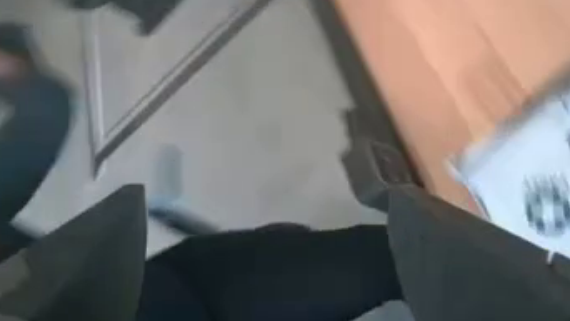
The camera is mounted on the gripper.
hey which is further back, the point at column 409, row 15 or the point at column 234, row 175
Answer in JSON. Answer: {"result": "point at column 234, row 175"}
hey which is further back, the point at column 419, row 107 or the point at column 434, row 283
Answer in JSON. Answer: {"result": "point at column 419, row 107"}
hey which is further back, the point at column 517, row 83 or the point at column 50, row 291
Answer in JSON. Answer: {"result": "point at column 517, row 83"}
What is the distance between the point at column 517, row 83 and the point at column 419, row 107, measured point to point (millimetres)? Answer in JSON. Answer: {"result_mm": 79}
Could you tell me how far apart the point at column 234, row 175 and the point at column 407, row 98 really are (millimetres)? Answer in JSON. Answer: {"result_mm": 1259}
